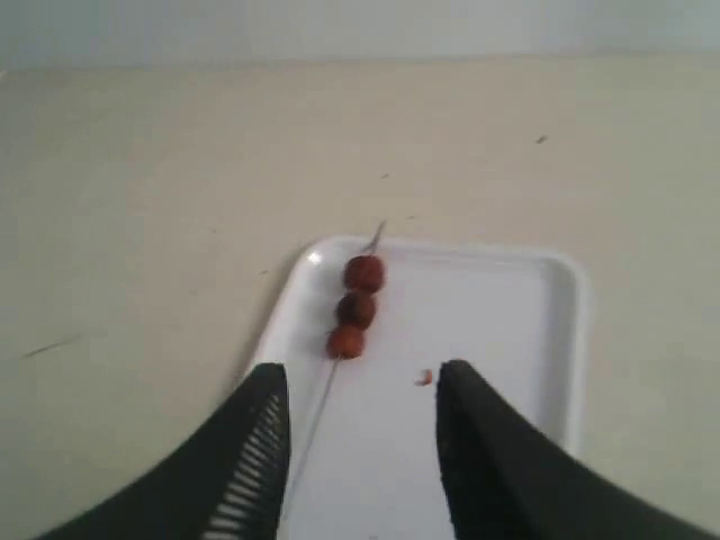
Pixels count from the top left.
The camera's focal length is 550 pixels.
Operator: Horizontal direction for moving the reddish fruit at 363,270 to the tray at 498,308? (left/right)
Robot: right
Operator: Is the reddish fruit at 363,270 less than 1 centimetre in width? Return a boolean.
Robot: false
